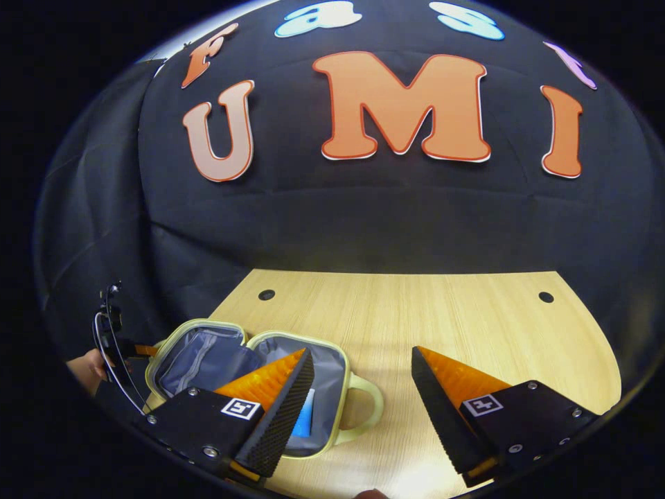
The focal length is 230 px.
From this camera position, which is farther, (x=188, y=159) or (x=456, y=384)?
(x=188, y=159)

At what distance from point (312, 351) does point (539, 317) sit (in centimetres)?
56.6

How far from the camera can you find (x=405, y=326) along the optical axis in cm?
46.1

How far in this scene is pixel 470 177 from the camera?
0.376 metres

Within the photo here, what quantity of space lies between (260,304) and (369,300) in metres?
0.310

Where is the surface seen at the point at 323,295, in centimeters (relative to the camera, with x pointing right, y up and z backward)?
(-2.5, -14.3, -60.3)

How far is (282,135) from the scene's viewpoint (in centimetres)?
42.9

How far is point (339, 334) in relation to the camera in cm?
47.0

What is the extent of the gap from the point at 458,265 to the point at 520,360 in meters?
0.336

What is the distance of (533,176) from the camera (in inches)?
12.30

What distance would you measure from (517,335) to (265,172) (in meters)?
0.743

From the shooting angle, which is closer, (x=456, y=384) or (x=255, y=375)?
(x=456, y=384)

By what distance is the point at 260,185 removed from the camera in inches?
20.70

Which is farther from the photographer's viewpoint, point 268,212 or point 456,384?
point 268,212

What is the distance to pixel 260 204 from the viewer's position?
1.841ft

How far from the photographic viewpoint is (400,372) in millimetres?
353

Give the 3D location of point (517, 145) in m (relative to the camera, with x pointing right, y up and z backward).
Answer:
(0.370, 0.253, -0.289)

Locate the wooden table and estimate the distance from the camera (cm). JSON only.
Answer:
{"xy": [466, 319], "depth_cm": 43.5}
